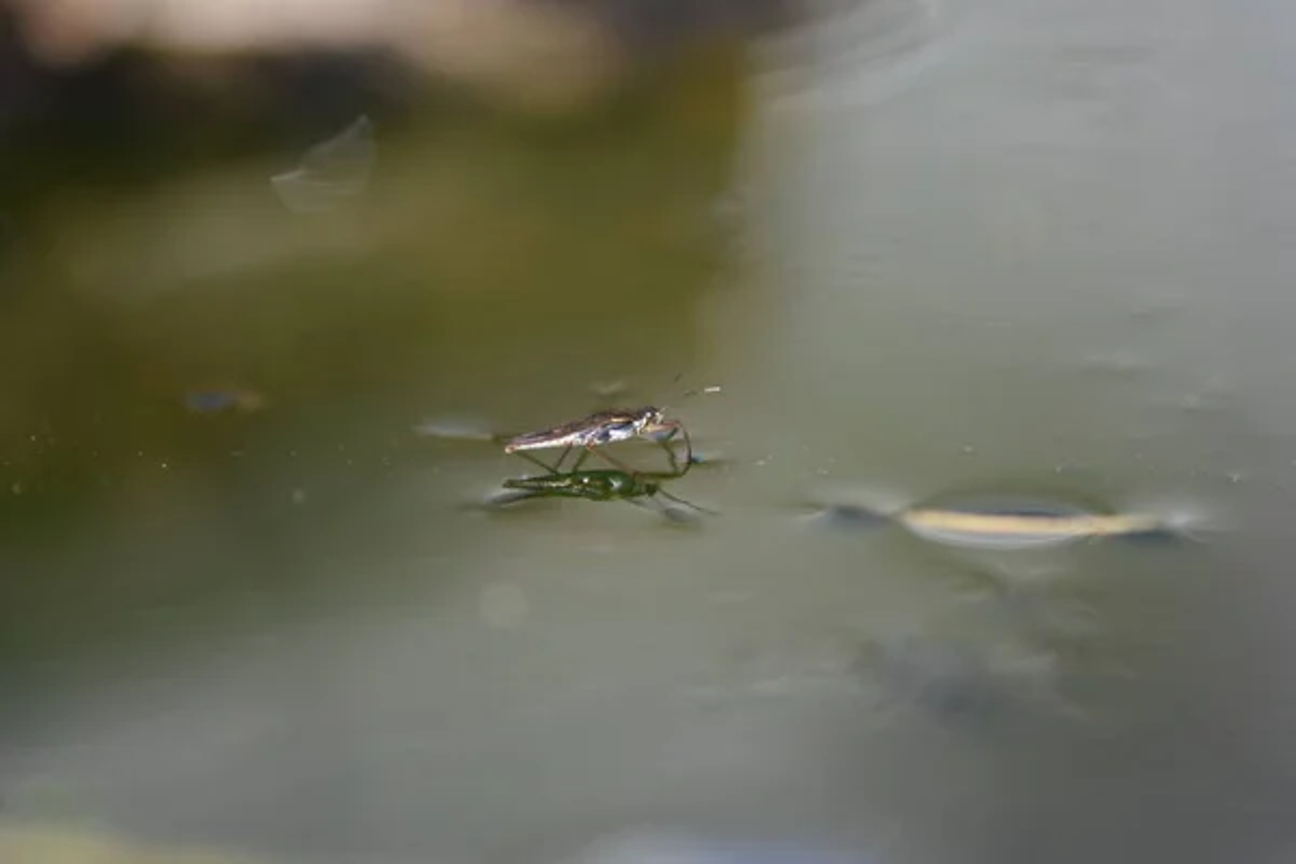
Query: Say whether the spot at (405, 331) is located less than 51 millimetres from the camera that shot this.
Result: No.
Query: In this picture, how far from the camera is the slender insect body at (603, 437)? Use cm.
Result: ~11.3 centimetres.
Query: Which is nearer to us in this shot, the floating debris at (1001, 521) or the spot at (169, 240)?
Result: The floating debris at (1001, 521).
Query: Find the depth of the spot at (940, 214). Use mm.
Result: ~130 millimetres.
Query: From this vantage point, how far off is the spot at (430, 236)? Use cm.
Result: ~13.5 centimetres.
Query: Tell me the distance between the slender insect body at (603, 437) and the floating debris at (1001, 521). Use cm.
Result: ~2.3 centimetres.
